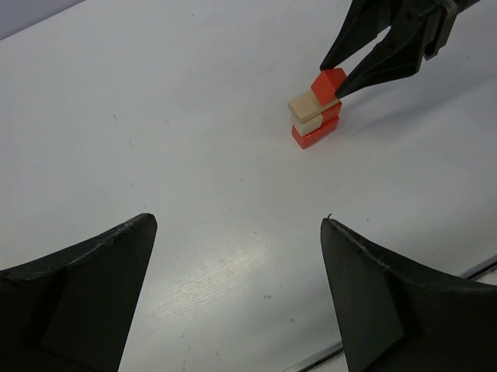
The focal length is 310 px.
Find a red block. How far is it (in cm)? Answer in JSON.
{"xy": [324, 85], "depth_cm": 32.9}
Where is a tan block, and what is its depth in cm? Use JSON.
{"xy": [304, 106], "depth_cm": 37.1}
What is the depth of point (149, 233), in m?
0.14
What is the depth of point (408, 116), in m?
0.43
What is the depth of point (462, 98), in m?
0.43
